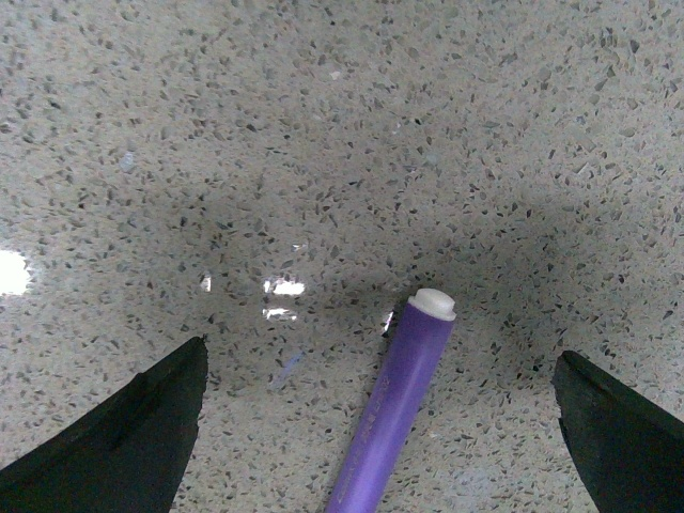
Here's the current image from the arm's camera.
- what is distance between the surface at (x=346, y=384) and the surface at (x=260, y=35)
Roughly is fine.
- About 11 cm
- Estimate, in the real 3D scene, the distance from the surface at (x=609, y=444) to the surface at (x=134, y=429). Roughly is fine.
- About 9 cm
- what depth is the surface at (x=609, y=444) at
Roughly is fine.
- About 8 cm
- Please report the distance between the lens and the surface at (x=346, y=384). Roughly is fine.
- About 14 cm
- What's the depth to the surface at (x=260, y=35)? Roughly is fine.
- About 12 cm
